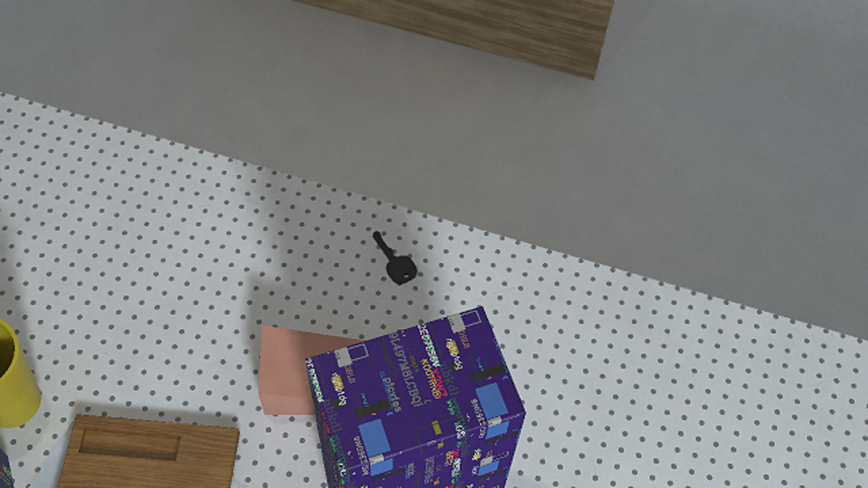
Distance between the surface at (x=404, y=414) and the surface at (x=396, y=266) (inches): 13.6 in
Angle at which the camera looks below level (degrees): 60 degrees
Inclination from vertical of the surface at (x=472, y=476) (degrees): 0 degrees
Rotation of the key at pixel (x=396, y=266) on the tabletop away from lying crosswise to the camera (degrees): 57 degrees
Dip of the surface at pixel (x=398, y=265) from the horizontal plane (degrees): 1 degree
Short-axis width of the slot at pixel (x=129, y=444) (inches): 0.8 in
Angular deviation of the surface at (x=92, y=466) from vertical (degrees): 90 degrees
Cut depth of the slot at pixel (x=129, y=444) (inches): 0.2 in
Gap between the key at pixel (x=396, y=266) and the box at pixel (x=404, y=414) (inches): 6.1 in
